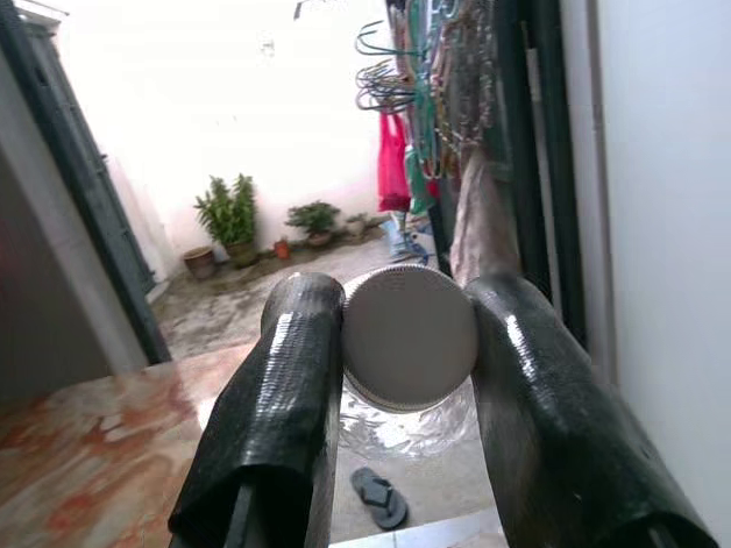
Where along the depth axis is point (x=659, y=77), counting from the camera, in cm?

Approx. 54.9 centimetres

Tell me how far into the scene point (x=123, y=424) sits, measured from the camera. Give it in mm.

Approx. 509 millimetres

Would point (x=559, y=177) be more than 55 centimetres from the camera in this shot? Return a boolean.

True

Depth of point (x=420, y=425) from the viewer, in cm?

Approx. 11.4 centimetres

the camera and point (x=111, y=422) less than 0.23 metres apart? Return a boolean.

False

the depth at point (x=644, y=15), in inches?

Approx. 22.0 inches

